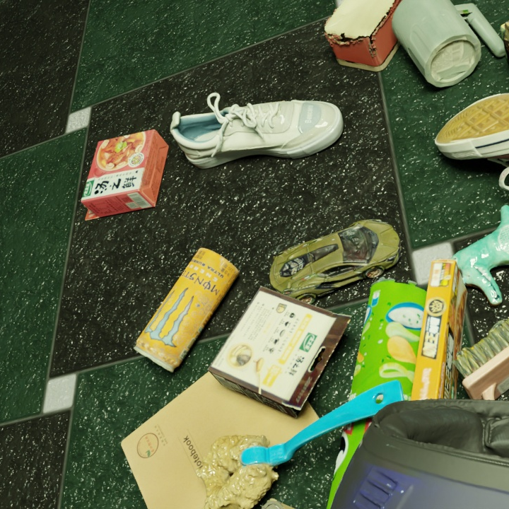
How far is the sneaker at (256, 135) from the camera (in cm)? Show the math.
Edge pixels: (170, 133), (341, 113)
Physical size across the view: about 23.2 cm
Size in pixels = sqrt((341 - 170)^2 + (133 - 113)^2) = 172 px
Focal length: about 650 px
Depth = focal length * physical size / size in pixels = 650 * 23.2 / 172 = 87.7 cm
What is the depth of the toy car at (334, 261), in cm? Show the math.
Edge pixels: (271, 286), (398, 234)
Physical size across the view: about 15.8 cm
Size in pixels = sqrt((398 - 271)^2 + (286 - 234)^2) = 137 px
Depth = focal length * physical size / size in pixels = 650 * 15.8 / 137 = 75.0 cm
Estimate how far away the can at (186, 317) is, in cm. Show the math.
Edge pixels: (220, 255), (152, 361)
Physical size across the view: about 15.1 cm
Size in pixels = sqrt((220 - 152)^2 + (361 - 255)^2) = 126 px
Depth = focal length * physical size / size in pixels = 650 * 15.1 / 126 = 77.9 cm
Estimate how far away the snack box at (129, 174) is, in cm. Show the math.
Edge pixels: (155, 130), (85, 219)
Physical size across the view: about 16.7 cm
Size in pixels = sqrt((155 - 85)^2 + (219 - 130)^2) = 113 px
Depth = focal length * physical size / size in pixels = 650 * 16.7 / 113 = 96.1 cm
